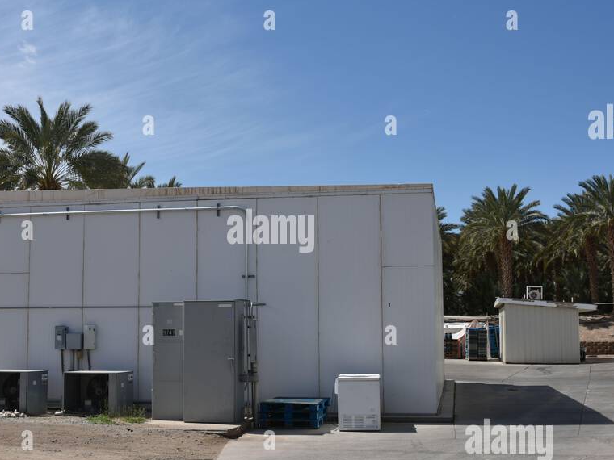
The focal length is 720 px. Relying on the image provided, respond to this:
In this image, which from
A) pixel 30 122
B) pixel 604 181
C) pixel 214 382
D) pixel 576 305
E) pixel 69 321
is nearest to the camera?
pixel 214 382

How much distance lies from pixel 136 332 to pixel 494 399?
29.8ft

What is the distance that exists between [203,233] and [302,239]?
2.20 meters

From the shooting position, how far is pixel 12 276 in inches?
647

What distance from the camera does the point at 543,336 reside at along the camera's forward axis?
111ft

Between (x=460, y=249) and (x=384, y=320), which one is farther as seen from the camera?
(x=460, y=249)

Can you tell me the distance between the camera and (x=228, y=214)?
15653mm

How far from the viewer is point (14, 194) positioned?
54.2 ft

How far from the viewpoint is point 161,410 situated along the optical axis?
13827 millimetres

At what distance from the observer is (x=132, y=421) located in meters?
13.7

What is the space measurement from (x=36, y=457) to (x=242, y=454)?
3014 millimetres

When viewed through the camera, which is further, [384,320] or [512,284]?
[512,284]

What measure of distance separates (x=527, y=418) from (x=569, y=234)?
31.6 metres

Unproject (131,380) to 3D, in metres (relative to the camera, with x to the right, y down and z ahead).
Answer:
(-3.84, 3.29, 15.36)

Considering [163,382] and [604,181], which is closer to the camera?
[163,382]

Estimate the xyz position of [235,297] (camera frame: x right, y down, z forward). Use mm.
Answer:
(-1548, 1458, 15385)

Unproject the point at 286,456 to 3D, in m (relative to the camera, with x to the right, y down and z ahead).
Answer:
(-0.31, 3.44, 10.75)

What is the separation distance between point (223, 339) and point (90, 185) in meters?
14.2

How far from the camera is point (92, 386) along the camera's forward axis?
15.0 metres

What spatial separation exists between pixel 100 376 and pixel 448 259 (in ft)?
124

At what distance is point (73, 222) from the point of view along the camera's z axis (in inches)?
643

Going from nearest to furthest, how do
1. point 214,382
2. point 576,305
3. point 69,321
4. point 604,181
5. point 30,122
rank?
point 214,382 < point 69,321 < point 30,122 < point 576,305 < point 604,181

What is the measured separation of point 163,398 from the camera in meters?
13.8
